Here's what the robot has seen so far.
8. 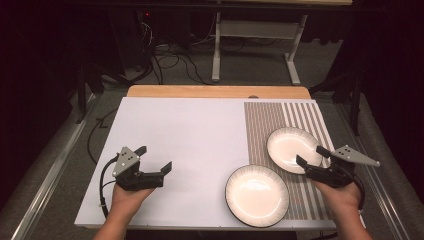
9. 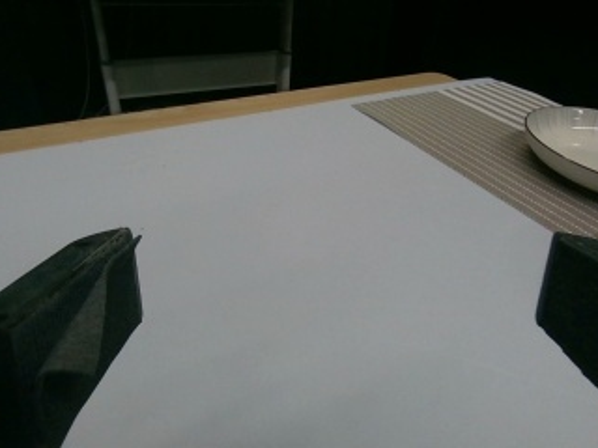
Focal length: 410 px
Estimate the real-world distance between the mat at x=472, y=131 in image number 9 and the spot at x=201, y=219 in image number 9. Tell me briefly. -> Roughly 330 millimeters.
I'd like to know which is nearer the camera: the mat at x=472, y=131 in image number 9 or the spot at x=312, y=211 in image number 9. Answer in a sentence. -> The spot at x=312, y=211 in image number 9 is nearer.
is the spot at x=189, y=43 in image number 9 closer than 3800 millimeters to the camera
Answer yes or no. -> Yes
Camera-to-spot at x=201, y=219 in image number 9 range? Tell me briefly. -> About 297 millimeters from the camera.
